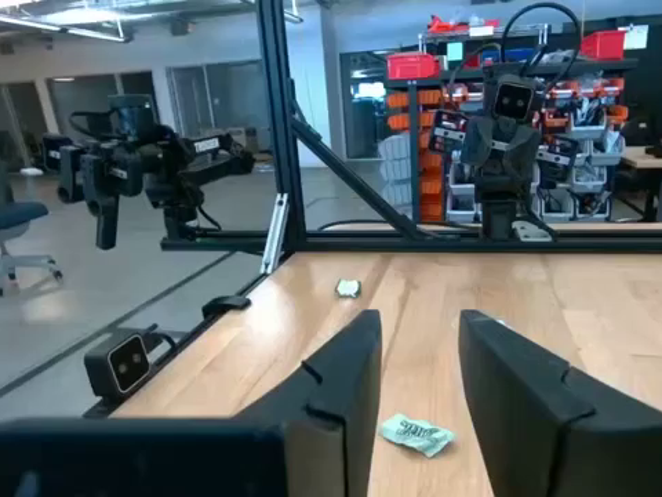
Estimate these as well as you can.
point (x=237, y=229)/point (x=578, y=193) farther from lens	point (x=578, y=193)
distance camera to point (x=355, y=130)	478.7 cm
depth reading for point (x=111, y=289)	300.2 cm
